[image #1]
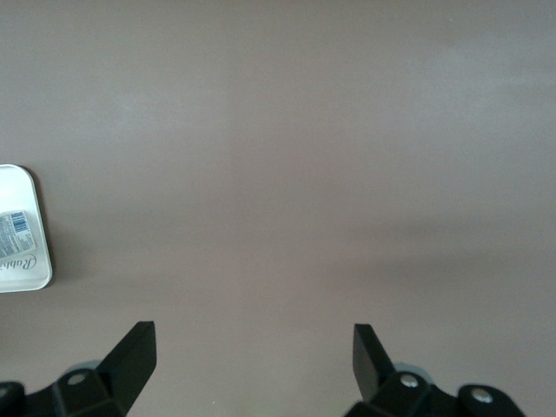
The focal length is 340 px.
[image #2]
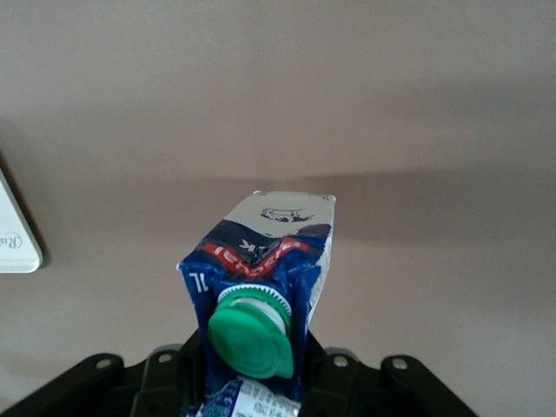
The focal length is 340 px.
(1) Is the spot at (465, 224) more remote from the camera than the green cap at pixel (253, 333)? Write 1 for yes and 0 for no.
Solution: 1
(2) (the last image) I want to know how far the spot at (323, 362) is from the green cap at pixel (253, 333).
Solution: Approximately 2.6 cm
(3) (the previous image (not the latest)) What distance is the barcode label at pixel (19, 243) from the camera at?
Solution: Approximately 55.5 cm
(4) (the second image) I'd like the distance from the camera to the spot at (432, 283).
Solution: Approximately 42.5 cm
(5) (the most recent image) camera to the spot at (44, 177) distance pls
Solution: Approximately 43.0 cm
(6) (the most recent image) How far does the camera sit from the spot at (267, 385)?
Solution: Approximately 12.0 cm
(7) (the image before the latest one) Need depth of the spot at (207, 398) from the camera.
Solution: Approximately 64.3 cm
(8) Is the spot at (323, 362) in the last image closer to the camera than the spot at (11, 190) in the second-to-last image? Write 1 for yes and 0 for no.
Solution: 1
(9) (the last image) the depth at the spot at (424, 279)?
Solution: Approximately 42.4 cm
